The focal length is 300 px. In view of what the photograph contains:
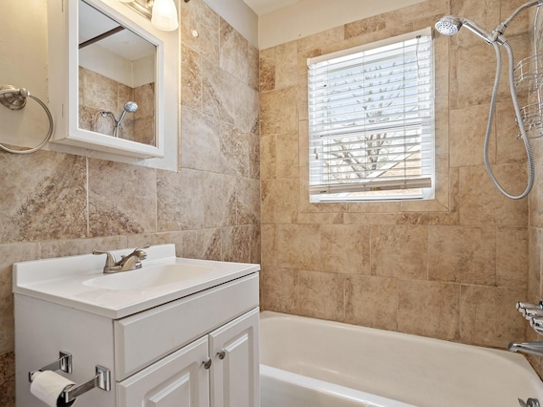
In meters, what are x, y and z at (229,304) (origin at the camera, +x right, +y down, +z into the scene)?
(-0.15, 0.36, 1.07)

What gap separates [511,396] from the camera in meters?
1.44

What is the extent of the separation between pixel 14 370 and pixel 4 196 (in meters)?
0.55

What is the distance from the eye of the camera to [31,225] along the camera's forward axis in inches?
38.7

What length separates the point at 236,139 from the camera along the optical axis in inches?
79.3

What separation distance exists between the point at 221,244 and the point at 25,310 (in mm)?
1050

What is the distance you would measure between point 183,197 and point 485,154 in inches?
58.5

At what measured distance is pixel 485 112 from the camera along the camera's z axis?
1.62 m

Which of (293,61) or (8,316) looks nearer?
(8,316)

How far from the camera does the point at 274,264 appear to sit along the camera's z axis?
87.1 inches

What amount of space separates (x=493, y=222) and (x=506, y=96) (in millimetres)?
659

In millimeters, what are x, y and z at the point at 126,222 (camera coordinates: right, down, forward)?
(-634, 82, 1297)

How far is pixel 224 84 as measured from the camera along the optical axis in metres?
1.91

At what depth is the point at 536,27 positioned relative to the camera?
1.40 metres

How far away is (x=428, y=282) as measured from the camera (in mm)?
1746

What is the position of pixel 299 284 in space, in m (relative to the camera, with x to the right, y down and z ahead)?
(0.20, 0.57, 2.12)

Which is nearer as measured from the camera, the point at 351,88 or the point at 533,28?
the point at 533,28

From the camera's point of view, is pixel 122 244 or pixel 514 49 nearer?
pixel 122 244

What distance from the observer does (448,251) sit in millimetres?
1699

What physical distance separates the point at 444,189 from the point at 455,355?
2.94 ft

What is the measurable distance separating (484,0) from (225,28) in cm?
147

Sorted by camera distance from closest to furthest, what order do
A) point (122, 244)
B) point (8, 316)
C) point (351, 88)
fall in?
point (8, 316) < point (122, 244) < point (351, 88)

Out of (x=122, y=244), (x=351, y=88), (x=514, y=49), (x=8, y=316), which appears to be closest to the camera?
(x=8, y=316)
